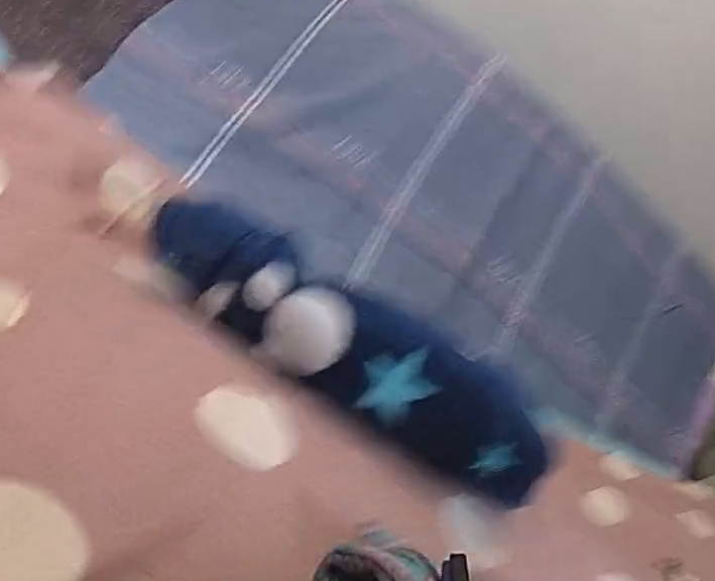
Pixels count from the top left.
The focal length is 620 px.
1. How far does the camera sit from the point at (692, 339)? Measure in cm. No need to be exact. Return JSON.
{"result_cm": 131}
2. How far does the camera sit from the point at (303, 457)? Measure in cm. No need to be exact. Return JSON.
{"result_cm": 40}
3. How far does the camera sit from the point at (338, 213)? Measure in cm. No need to be exact. Return JSON.
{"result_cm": 101}
4. How far does the camera sit from the point at (644, 370)? Measure in cm. No need to be exact. Return JSON.
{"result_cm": 126}
5. How far does the camera sit from the point at (551, 330)? Measure in cm. No need to be exact. Return JSON.
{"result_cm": 116}
6. How far does the camera sit from the point at (213, 460)? Measure in cm. No need to be exact. Return JSON.
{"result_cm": 34}
